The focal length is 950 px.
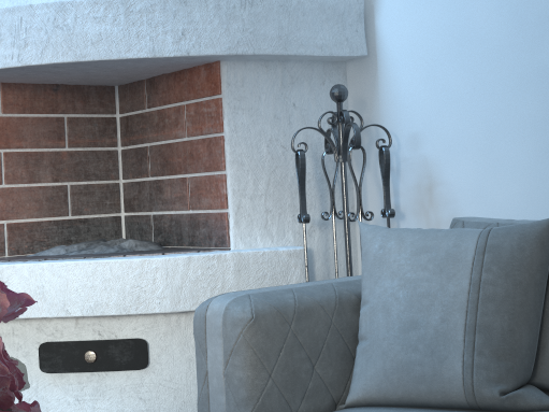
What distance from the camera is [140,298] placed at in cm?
341

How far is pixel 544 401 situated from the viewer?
2.16m

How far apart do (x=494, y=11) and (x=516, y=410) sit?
1569mm

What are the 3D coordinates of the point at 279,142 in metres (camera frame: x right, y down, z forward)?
(0.02, -0.24, 3.65)

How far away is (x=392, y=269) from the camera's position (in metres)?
2.38

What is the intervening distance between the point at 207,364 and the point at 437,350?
1.88ft

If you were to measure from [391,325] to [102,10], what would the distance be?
5.64 ft

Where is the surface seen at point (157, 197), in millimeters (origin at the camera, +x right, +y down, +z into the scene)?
(-487, -37, 3950)

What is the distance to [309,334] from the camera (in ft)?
7.87

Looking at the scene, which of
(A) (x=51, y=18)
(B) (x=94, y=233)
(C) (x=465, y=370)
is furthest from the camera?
(B) (x=94, y=233)

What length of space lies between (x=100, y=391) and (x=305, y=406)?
137 centimetres

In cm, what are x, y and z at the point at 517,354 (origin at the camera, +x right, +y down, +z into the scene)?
(55, 34, 221)

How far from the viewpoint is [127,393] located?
11.6 ft

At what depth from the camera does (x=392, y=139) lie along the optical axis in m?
3.66

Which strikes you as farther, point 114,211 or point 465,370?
point 114,211

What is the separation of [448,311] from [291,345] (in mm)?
393

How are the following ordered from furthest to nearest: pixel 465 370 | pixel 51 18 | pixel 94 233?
pixel 94 233, pixel 51 18, pixel 465 370

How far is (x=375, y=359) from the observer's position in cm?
231

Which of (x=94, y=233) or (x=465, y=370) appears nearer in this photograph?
(x=465, y=370)

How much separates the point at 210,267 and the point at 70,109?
107 centimetres

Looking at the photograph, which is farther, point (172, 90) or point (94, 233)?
point (94, 233)

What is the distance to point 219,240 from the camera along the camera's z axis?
3.62 meters

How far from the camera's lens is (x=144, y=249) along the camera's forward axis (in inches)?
149
